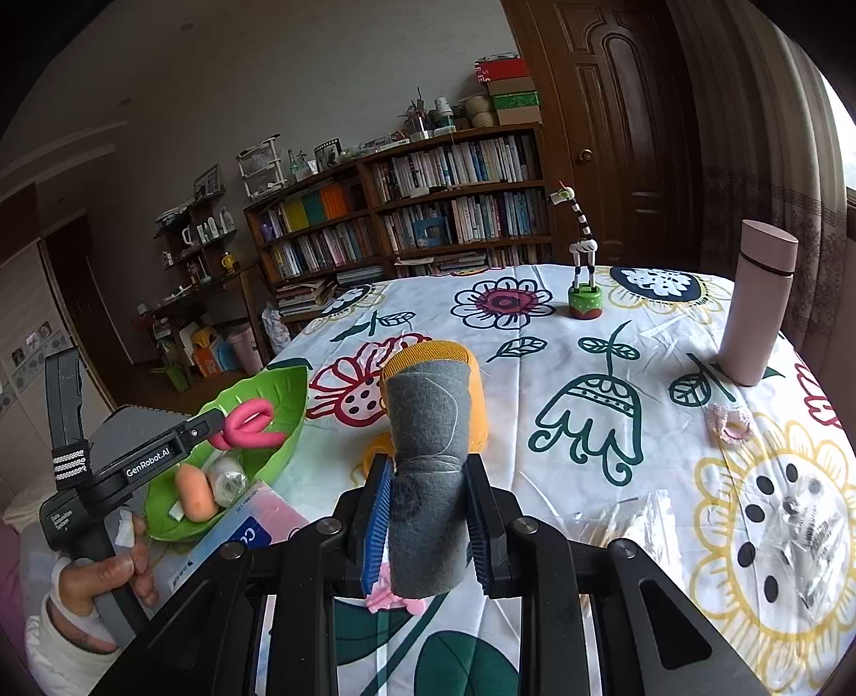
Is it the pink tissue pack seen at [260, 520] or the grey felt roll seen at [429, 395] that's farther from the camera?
The more distant is the pink tissue pack.
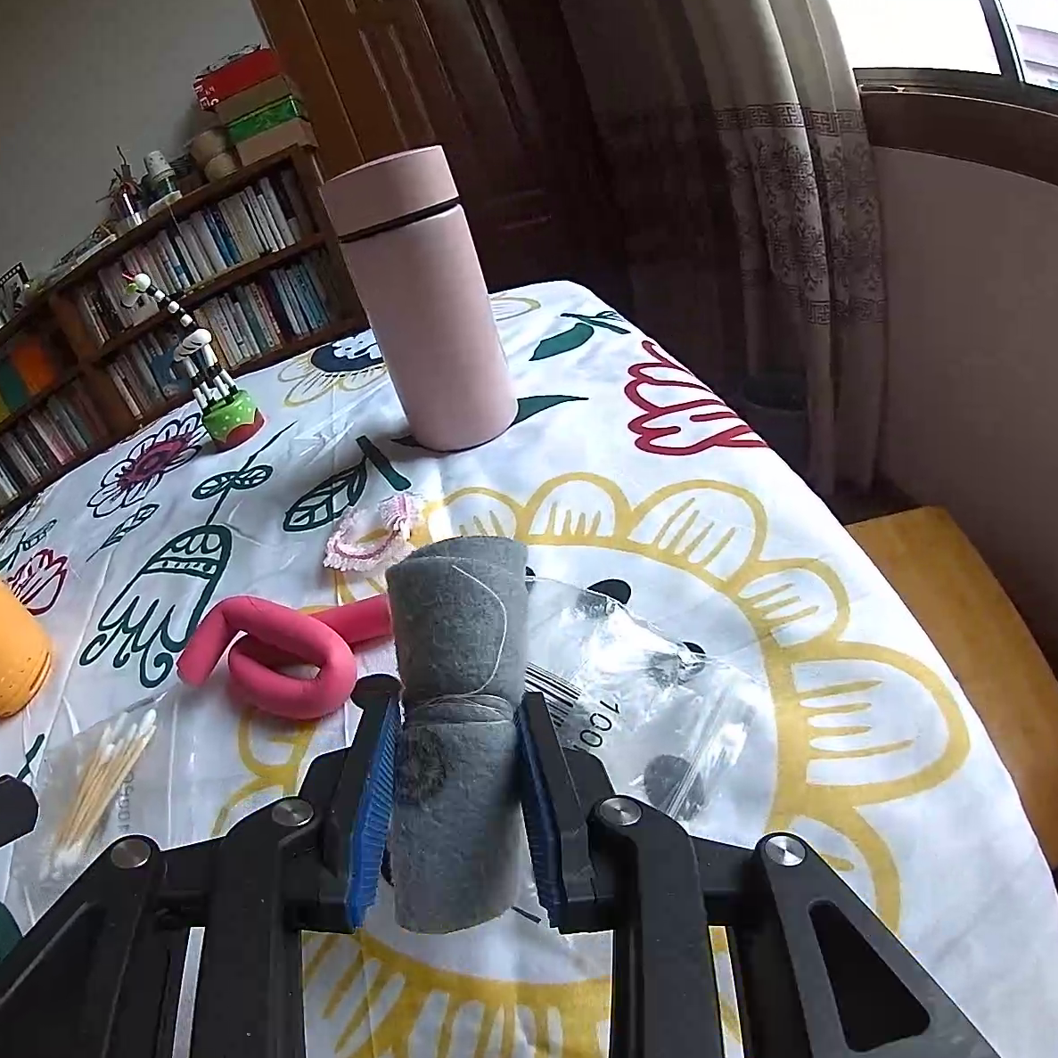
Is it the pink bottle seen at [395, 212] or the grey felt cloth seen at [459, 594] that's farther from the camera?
The more distant is the pink bottle.
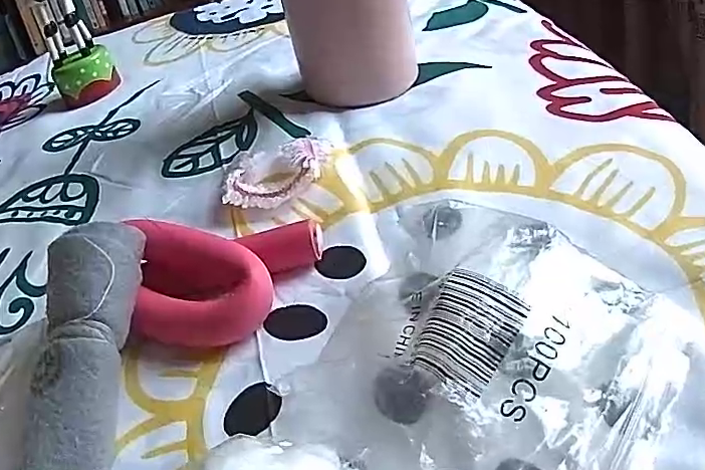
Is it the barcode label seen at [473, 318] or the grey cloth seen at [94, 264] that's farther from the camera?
The more distant is the grey cloth.
